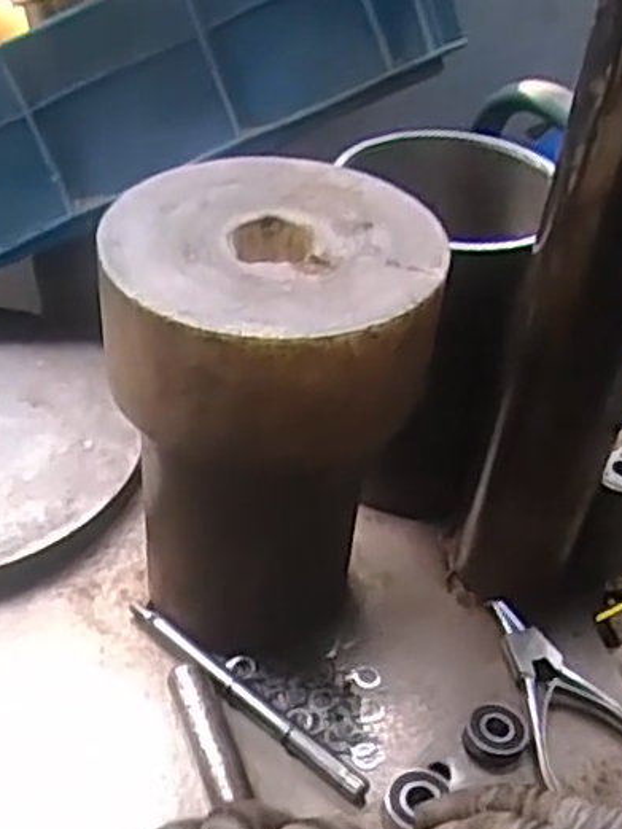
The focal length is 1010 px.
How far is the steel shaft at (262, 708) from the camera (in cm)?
52.0
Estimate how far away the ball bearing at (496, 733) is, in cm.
50.9
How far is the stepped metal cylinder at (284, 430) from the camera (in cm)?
50.3
